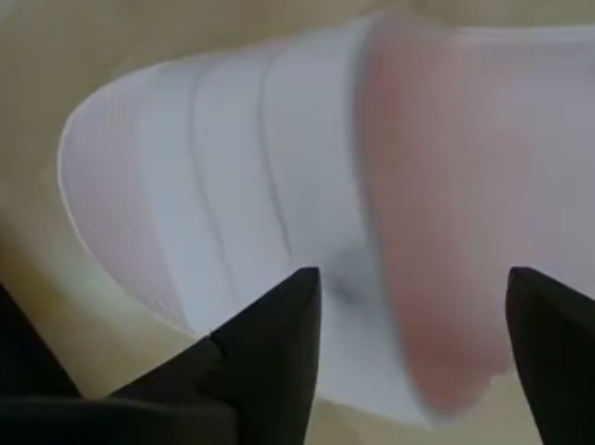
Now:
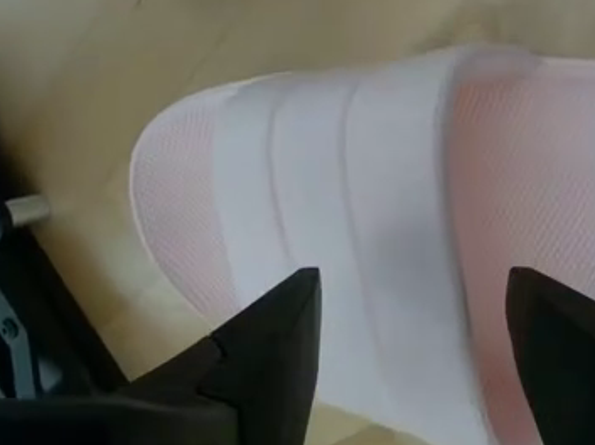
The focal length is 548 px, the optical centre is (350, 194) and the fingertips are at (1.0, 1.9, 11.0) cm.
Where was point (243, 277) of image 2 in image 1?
[176, 265]
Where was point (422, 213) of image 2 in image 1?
[338, 182]
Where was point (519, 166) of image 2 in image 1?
[439, 138]
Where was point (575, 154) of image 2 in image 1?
[491, 124]
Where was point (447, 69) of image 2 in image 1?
[357, 37]
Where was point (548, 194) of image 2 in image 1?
[468, 165]
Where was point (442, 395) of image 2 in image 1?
[371, 365]
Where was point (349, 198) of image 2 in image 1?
[267, 170]
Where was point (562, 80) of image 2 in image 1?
[476, 47]
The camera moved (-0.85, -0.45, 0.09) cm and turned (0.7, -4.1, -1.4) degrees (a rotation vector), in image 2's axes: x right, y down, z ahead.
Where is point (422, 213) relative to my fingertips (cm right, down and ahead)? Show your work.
Same point in image 1: (338, 182)
Lens distortion: small
With the camera's turn undone = (338, 182) rotated by (-0.7, 4.1, 1.4) degrees = (377, 189)
Shift in x = 377 − 422 = -45 px
Pixels from centre = 377 − 350 = 27 px
Depth = (focal length × move right − pixels from centre × move ahead) / shift = (548 × (-0.85) − 27 × 0.09) / (-45) = (-465.8 − 2.43) / (-45) = -468.23 / (-45) = 10.4 cm
Right of the camera = (x − centre x) × depth / focal length = (422 − 350) × 10.4 / 548 = 1.4 cm
Down from the camera = (y − centre y) × depth / focal length = (213 − 194) × 10.4 / 548 = 0.4 cm
Offset = (right, down, depth) − fingertips = (1.4, 0.4, 10.4) − (1.0, 1.9, 11.0) = (0.4, -1.5, -0.6) cm
If I closed now, would that point be between the fingertips? maybe
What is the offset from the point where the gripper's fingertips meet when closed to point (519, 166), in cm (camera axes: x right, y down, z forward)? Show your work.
Same point in image 1: (439, 138)
Lens distortion: small
With the camera's turn undone = (439, 138) rotated by (-0.7, 4.1, 1.4) degrees = (481, 147)
Shift in x = 481 − 519 = -38 px
Pixels from centre = 481 − 350 = 131 px
Depth = (focal length × move right − pixels from centre × move ahead) / shift = (548 × (-0.85) − 131 × 0.09) / (-38) = (-465.8 − 11.79) / (-38) = -477.59 / (-38) = 12.6 cm
Right of the camera = (x − centre x) × depth / focal length = (519 − 350) × 12.6 / 548 = 3.9 cm
Down from the camera = (y − centre y) × depth / focal length = (166 − 194) × 12.6 / 548 = -0.6 cm
Offset = (right, down, depth) − fingertips = (3.9, -0.6, 12.6) − (1.0, 1.9, 11.0) = (2.9, -2.5, 1.6) cm
If I closed now, would that point be between the fingertips? no
